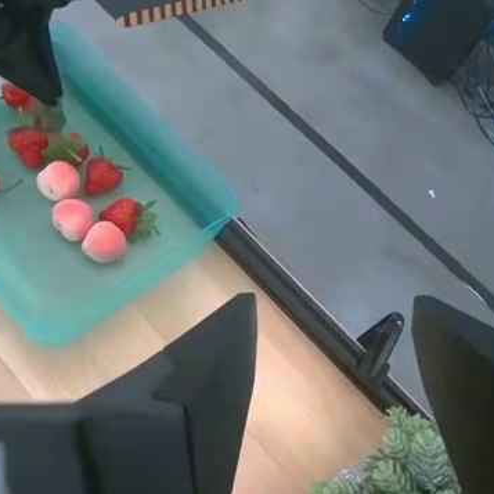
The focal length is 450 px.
the red strawberry near (103, 180) distance from lens = 15 in
the tupperware z-depth = 14 in
the produce near (105, 240) side-to-side offset = 6 in to the left
the red strawberry near (103, 180) horizontal side vs hand = left
axial distance tip to the produce near (105, 240) = 9 in
the tupperware offset from gripper (L/R) = 8 in to the left
